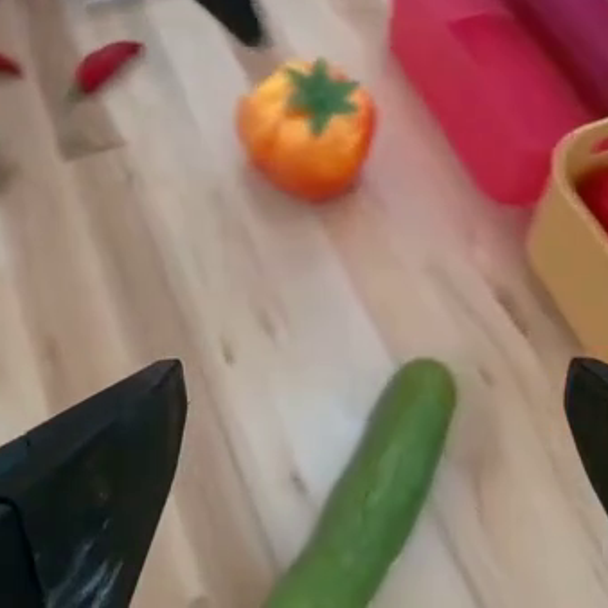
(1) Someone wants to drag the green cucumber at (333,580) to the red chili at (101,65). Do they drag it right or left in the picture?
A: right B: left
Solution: B
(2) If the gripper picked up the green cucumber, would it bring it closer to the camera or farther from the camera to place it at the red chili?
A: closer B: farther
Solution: B
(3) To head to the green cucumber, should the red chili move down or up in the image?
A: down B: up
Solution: A
